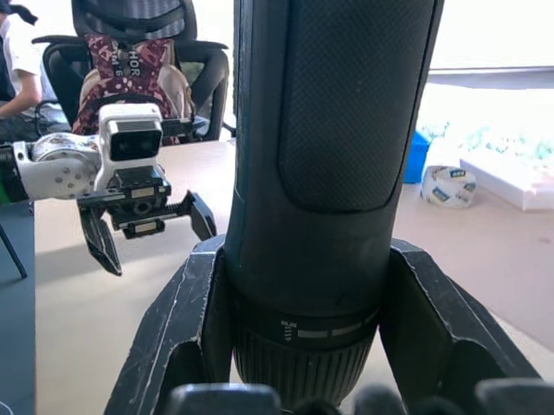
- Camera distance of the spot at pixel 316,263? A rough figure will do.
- Its depth is about 7 centimeters.
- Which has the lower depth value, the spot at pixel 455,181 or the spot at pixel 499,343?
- The spot at pixel 499,343 is the nearer one.
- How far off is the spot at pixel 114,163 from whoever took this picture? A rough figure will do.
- Maybe 29 centimeters.
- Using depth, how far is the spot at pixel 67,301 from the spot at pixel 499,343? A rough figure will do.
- Estimated: 36 centimeters.
